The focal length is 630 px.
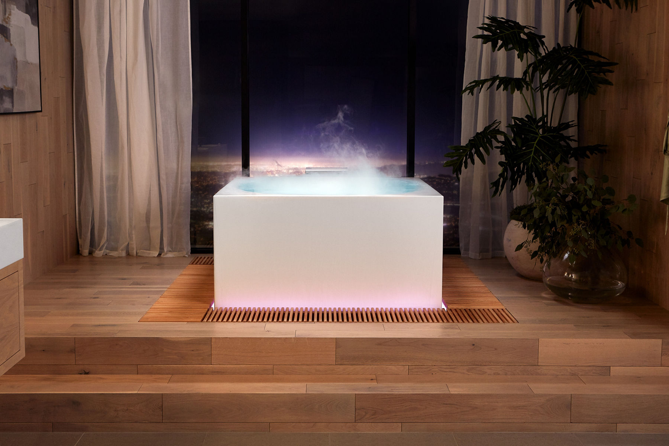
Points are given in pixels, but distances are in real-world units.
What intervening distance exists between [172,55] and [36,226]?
4.33 ft

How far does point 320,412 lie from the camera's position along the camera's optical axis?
236 cm

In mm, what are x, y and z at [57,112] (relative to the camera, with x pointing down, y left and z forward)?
(-657, 1654, 3768)

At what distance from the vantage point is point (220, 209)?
286 centimetres

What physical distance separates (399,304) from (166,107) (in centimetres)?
203

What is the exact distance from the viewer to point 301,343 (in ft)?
8.41

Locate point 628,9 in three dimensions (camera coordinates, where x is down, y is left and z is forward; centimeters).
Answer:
(-111, -153, 329)

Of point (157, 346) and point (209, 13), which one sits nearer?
point (157, 346)

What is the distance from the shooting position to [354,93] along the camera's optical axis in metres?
4.66

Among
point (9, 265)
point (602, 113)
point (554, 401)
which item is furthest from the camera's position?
point (602, 113)

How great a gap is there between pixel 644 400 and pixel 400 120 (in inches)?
112

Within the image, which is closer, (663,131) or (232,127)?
(663,131)

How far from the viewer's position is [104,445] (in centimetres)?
223

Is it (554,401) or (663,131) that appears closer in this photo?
(554,401)

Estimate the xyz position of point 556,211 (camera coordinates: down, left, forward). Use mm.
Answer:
(-56, -1054, 3000)

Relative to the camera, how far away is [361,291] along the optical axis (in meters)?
2.95

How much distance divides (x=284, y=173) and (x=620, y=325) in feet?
8.45

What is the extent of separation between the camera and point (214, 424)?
7.70ft

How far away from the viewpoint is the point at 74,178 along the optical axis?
4.03 m

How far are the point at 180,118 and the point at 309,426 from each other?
2333mm

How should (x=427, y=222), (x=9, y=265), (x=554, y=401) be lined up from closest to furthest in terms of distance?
(x=9, y=265), (x=554, y=401), (x=427, y=222)

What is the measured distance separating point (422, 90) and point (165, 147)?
1.94 metres

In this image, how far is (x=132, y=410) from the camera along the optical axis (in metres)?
2.35
